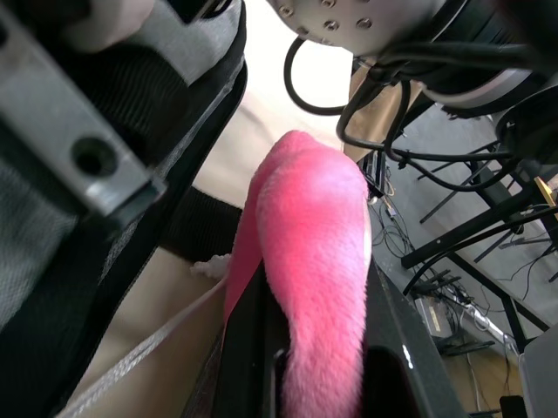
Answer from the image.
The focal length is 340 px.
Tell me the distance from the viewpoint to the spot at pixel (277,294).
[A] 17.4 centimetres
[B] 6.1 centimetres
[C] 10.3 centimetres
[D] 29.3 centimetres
B
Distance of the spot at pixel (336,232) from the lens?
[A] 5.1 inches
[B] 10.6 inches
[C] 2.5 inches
C
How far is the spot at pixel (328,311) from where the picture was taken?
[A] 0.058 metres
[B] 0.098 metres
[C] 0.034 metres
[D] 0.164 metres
A
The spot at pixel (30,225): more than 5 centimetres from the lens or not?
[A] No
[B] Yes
B
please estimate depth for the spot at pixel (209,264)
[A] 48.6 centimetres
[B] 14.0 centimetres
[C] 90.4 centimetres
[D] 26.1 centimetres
B
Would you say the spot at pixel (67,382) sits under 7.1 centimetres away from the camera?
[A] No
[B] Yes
A
